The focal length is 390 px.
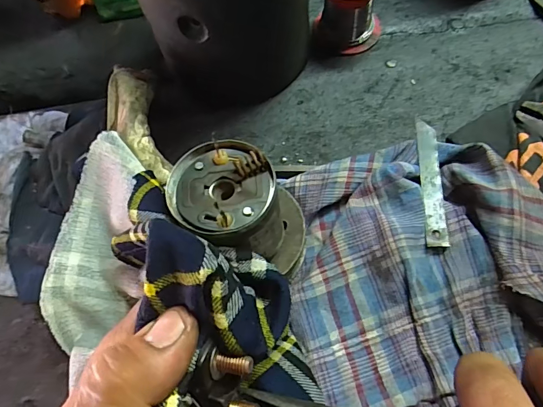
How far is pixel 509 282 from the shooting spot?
201 millimetres

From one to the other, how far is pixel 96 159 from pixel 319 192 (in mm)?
134

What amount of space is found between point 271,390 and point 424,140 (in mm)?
177

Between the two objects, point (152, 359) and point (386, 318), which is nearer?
point (152, 359)

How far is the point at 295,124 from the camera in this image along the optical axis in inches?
11.27

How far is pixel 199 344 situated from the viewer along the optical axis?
0.149 m

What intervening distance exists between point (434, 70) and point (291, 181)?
14.6 centimetres

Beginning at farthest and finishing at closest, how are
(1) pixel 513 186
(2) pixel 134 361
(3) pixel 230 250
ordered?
(1) pixel 513 186
(3) pixel 230 250
(2) pixel 134 361

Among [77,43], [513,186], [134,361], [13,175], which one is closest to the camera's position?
[134,361]

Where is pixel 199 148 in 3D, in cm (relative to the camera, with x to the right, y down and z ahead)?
(-3.5, -2.7, 19.7)

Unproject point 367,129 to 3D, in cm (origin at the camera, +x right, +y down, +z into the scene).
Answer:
(6.9, -5.3, 27.8)

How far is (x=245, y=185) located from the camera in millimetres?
187

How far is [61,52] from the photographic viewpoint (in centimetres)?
33.5

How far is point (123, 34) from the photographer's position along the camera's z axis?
34.1 cm

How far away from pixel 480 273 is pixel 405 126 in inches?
4.49

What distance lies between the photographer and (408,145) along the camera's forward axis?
0.253 metres

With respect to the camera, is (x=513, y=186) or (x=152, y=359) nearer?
(x=152, y=359)

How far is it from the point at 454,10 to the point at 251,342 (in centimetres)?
31.7

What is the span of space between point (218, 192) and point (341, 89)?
0.149m

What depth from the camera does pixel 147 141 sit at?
9.82 inches

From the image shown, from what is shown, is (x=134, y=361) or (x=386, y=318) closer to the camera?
(x=134, y=361)

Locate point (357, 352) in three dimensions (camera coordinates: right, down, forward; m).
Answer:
(0.046, 0.079, 0.206)

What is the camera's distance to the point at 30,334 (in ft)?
0.795
